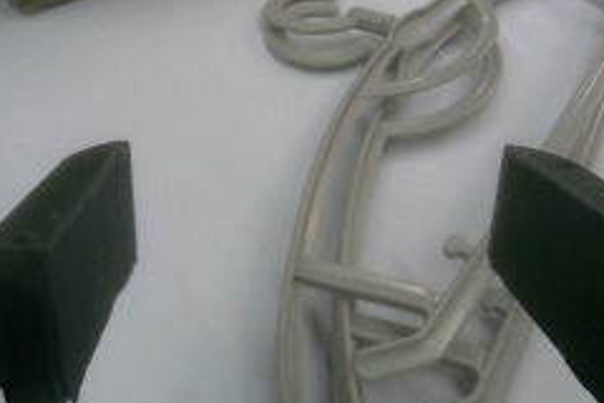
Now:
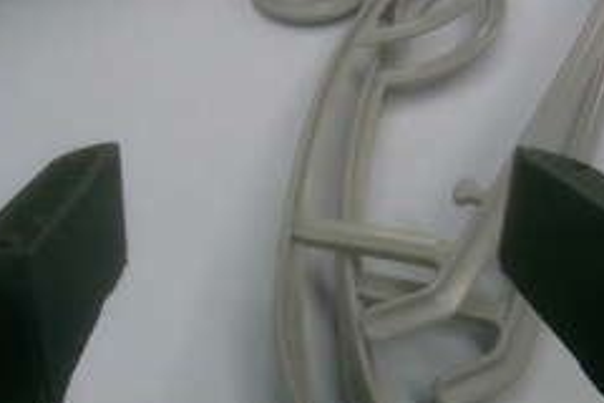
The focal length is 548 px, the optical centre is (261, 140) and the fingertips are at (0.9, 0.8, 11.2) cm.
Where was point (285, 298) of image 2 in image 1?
[286, 333]
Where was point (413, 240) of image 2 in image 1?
[405, 288]
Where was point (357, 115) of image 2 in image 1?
[359, 162]
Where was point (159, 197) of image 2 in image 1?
[168, 226]
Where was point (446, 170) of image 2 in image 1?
[439, 222]
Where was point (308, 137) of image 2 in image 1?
[313, 183]
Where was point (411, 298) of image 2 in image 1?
[400, 343]
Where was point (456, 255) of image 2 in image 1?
[443, 306]
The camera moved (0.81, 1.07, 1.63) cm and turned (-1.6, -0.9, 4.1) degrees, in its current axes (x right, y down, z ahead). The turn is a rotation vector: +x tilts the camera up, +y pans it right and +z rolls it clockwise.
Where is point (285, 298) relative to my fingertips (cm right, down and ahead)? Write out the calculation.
In image 1: (286, 333)
Lens distortion: small
Without the rotation = (286, 333) rotated by (1.6, 0.9, -4.1) degrees = (307, 314)
Shift in x = 307 - 285 = 22 px
Pixels from centre = 307 - 261 = 46 px
Depth = (focal length * move right - pixels from centre * move ahead) / shift = (548 * 0.81 - 46 * 1.63) / 22 = (443.88 - 74.98) / 22 = 368.9 / 22 = 16.8 cm
Right of the camera = (x - centre x) * depth / focal length = (285 - 261) * 16.8 / 548 = 0.7 cm
Down from the camera = (y - centre y) * depth / focal length = (298 - 140) * 16.8 / 548 = 4.8 cm
Offset = (right, down, depth) - fingertips = (0.7, 4.8, 16.8) - (0.9, 0.8, 11.2) = (-0.2, 4.0, 5.6) cm
Between the fingers? no
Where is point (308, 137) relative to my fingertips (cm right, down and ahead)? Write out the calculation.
In image 1: (313, 183)
Lens distortion: small
Without the rotation = (313, 183) rotated by (1.6, 0.9, -4.1) degrees = (324, 164)
Shift in y = 164 - 137 = 27 px
Pixels from centre = 164 - 140 = 24 px
Depth = (focal length * move down - pixels from centre * move ahead) / shift = (548 * 1.07 - 24 * 1.63) / 27 = (586.36 - 39.12) / 27 = 547.24 / 27 = 20.3 cm
Right of the camera = (x - centre x) * depth / focal length = (308 - 261) * 20.3 / 548 = 1.7 cm
Down from the camera = (y - centre y) * depth / focal length = (137 - 140) * 20.3 / 548 = -0.1 cm
Offset = (right, down, depth) - fingertips = (1.7, -0.1, 20.3) - (0.9, 0.8, 11.2) = (0.8, -0.9, 9.1) cm
Between the fingers? no
